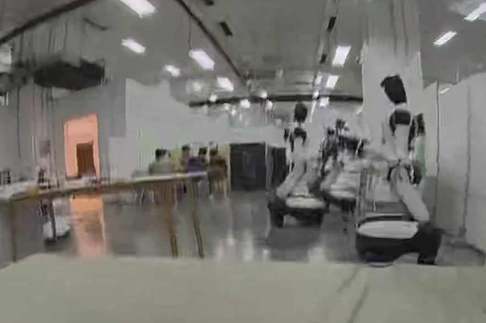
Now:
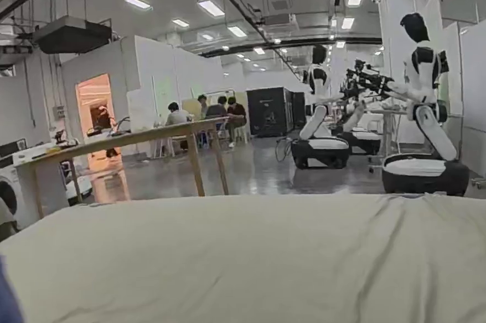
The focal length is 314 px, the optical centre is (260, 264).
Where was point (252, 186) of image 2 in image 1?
[228, 239]
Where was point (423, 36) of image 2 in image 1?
[402, 98]
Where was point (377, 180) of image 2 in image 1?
[350, 240]
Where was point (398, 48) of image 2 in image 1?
[377, 109]
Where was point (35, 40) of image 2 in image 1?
[31, 71]
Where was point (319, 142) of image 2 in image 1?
[296, 200]
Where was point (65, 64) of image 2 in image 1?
[56, 100]
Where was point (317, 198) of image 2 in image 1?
[284, 266]
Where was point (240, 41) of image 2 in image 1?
[227, 93]
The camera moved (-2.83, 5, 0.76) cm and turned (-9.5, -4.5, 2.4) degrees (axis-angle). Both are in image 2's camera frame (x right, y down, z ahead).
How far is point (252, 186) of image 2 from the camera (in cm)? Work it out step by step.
Match in image 1: (228, 239)
Lens distortion: small
With the camera's turn undone = (228, 239) rotated by (9.5, 4.5, -2.4) degrees = (250, 187)
Shift in x = 250 − 252 = -2 px, too small to triangulate
Estimated depth ≈ 339.7 cm
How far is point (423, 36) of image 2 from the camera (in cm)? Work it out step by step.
Match in image 1: (402, 98)
Lens distortion: too large to triangulate
Estimated depth ≈ 179.4 cm
